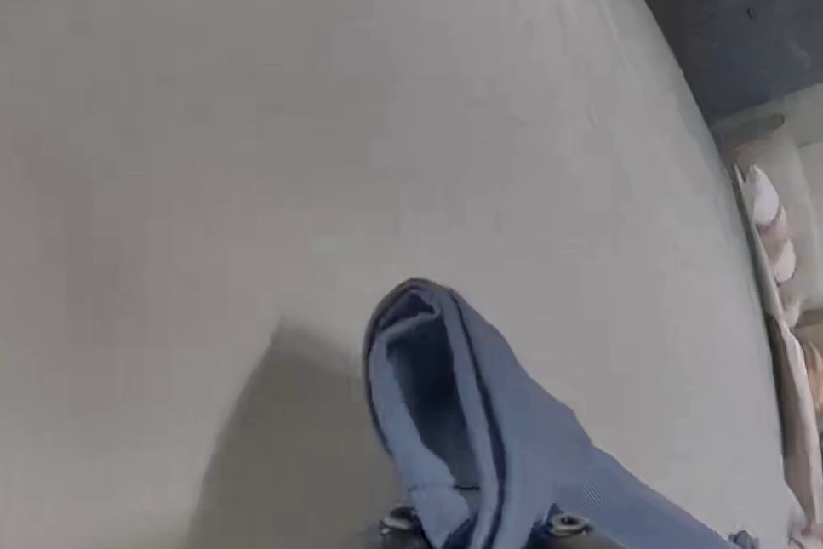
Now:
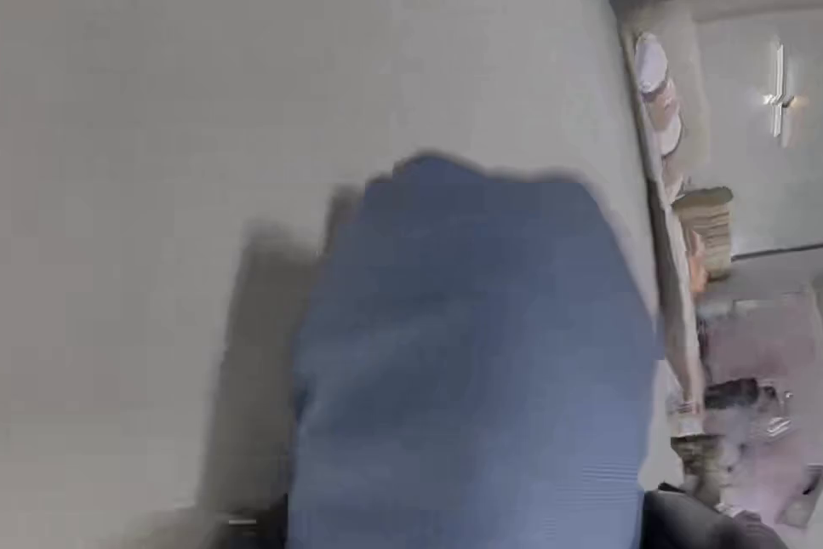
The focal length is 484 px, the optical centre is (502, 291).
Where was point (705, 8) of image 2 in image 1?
[804, 133]
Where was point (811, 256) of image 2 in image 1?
out of view
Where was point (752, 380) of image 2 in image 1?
out of view
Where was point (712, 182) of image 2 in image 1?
out of view
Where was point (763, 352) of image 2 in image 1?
out of view
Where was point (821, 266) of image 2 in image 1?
out of view
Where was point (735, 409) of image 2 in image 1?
out of view
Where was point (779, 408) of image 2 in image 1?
out of view
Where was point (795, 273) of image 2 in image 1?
out of view
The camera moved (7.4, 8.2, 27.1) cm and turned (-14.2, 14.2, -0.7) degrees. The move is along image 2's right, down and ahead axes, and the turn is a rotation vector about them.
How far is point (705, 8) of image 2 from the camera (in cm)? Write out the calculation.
Match in image 1: (804, 133)
Lens distortion: too large to triangulate
Depth by eye ≈ 271.5 cm
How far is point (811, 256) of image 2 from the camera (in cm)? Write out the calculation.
Match in image 1: out of view, so can't triangulate
Depth by eye ≈ 550.9 cm
